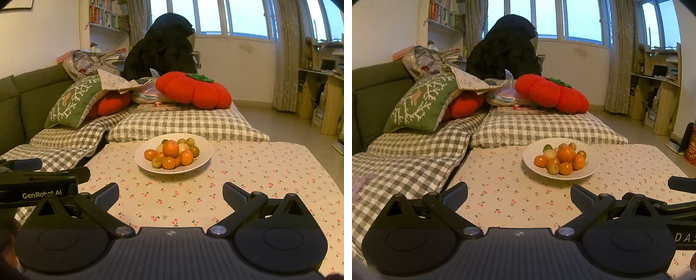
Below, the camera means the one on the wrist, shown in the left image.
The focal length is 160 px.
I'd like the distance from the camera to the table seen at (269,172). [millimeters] 374 millimeters
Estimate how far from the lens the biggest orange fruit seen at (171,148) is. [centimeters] 38.9 centimeters
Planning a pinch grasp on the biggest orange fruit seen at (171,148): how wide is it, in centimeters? 4.1 centimeters
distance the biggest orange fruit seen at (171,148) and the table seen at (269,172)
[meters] 0.275 meters
